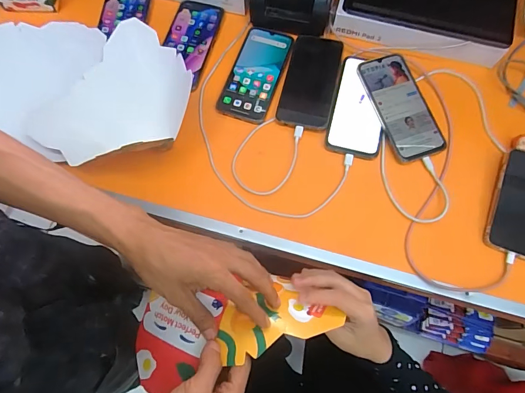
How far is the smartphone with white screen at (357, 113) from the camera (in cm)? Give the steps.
Edge pixels: (363, 59), (343, 153)
True size across the line of sight ≈ 14.6 cm
Size in pixels = √((363 − 343)² + (153 − 59)²) = 96 px
Focal length ≈ 350 px
Distance from the camera = focal length × true size / size in pixels = 350 × 14.6 / 96 = 53.2 cm
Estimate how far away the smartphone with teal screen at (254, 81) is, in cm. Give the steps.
Edge pixels: (270, 30), (237, 118)
True size across the line of sight ≈ 15.1 cm
Size in pixels = √((270 − 237)² + (118 − 30)²) = 94 px
Distance from the camera = focal length × true size / size in pixels = 350 × 15.1 / 94 = 56.2 cm
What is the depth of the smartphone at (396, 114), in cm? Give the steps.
Edge pixels: (375, 58), (425, 156)
True size across the line of sight ≈ 16.5 cm
Size in pixels = √((425 − 375)² + (156 − 58)²) = 110 px
Distance from the camera = focal length × true size / size in pixels = 350 × 16.5 / 110 = 52.5 cm
